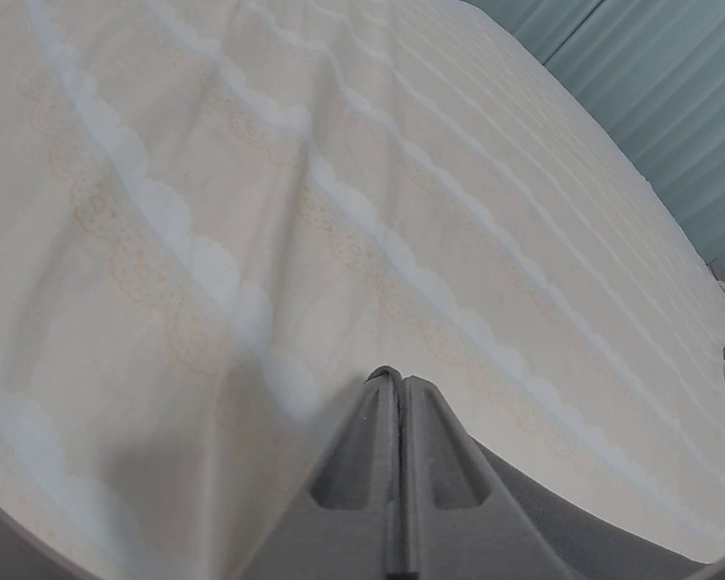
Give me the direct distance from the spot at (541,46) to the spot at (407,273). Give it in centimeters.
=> 144.1 centimeters
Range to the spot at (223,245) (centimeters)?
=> 11.2 centimeters
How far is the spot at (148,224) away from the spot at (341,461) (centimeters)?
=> 9.6 centimeters
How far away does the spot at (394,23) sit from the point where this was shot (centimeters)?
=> 29.7 centimeters
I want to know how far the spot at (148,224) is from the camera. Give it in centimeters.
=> 10.1 centimeters
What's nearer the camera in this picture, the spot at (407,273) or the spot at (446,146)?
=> the spot at (407,273)
